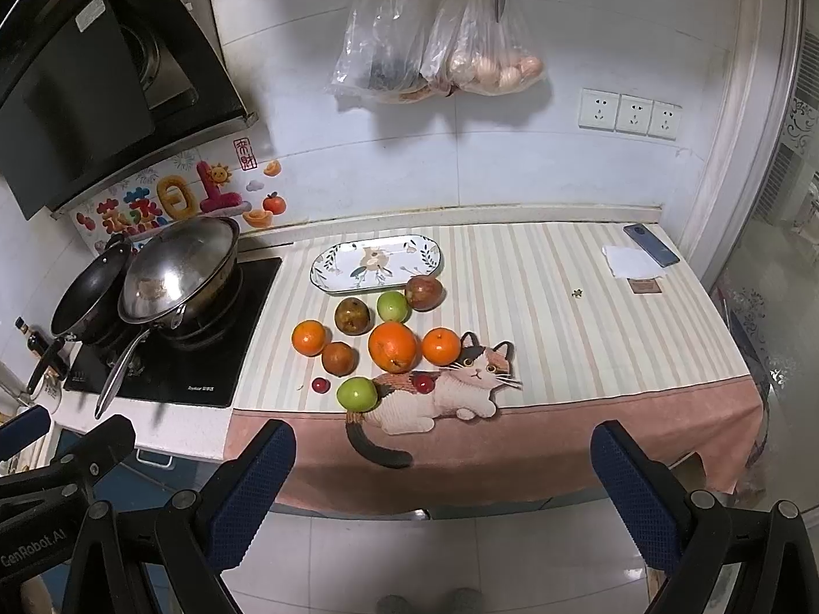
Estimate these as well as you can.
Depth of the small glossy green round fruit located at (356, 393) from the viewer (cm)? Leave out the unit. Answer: 52.1
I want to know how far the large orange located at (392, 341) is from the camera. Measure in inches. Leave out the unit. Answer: 21.6
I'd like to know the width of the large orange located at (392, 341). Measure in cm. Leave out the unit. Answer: 7.8
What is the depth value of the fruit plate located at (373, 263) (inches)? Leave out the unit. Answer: 30.0
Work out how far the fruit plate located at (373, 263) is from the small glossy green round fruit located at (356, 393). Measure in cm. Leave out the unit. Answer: 33.7
